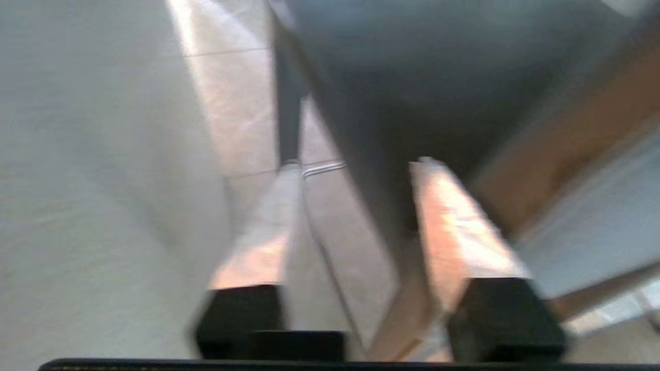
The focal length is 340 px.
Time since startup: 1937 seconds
Query: Compute the depth of the spot at pixel (x=66, y=103) in camera coordinates. Roughly is fine.
Result: About 1.01m.
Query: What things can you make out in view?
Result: I can see a tiled floor, a thin cable, grey surfaces, a dark leg-like piece, a brown edge and my gripper fingers.
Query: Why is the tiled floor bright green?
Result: The tiled floor isn't green; it's a pale greyish beige.
Query: need distance the spot at pixel (x=534, y=52) to the point at (x=412, y=77)
Roughly is fine.
Result: About 0.14m.
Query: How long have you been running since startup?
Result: 1937 seconds
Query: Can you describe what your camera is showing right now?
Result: The view is blurry and looks down past large grey surfaces toward a light tiled floor. A dark piece that looks like a furniture leg reaches down to the floor, with a thin cable nearby. My two gripper fingers stick up from the bottom of the picture, and there is a brown edge on the right.
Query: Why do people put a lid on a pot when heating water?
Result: A lid keeps heat and steam in, so the water boils sooner.
